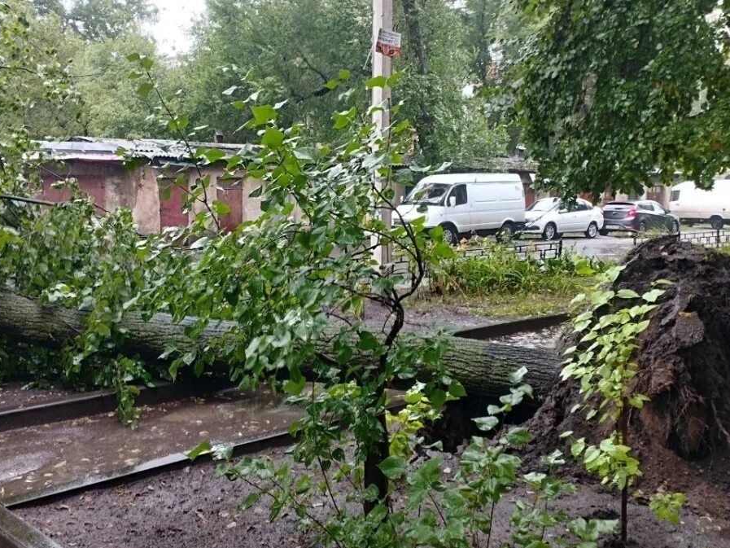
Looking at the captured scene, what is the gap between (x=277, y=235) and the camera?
225cm

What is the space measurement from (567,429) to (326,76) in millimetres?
19761

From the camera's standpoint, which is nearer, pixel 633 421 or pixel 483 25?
pixel 633 421

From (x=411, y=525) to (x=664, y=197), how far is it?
47.1m

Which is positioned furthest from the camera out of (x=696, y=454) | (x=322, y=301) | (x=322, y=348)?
(x=696, y=454)

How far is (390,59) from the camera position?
9.95 meters

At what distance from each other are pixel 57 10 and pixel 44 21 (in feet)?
28.8

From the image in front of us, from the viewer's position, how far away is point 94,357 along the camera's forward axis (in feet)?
20.3

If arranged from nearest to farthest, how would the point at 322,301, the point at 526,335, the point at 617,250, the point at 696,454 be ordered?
the point at 322,301
the point at 696,454
the point at 526,335
the point at 617,250

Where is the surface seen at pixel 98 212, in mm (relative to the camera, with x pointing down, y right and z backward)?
(-538, -2352, -6498)

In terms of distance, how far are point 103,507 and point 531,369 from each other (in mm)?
2588

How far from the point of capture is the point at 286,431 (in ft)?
15.8

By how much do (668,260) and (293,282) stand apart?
2934 millimetres

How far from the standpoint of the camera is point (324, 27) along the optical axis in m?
22.6

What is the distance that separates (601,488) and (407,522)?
172cm

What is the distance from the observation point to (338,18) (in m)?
22.5

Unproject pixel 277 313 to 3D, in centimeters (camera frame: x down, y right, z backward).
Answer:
(12, -27, -229)

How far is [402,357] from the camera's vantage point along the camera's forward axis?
7.48 feet

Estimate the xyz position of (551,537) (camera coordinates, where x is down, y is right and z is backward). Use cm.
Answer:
(104, 73, -298)

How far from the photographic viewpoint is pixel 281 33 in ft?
74.2

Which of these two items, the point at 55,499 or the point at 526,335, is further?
the point at 526,335

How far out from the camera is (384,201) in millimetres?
2382

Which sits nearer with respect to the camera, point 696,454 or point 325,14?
point 696,454
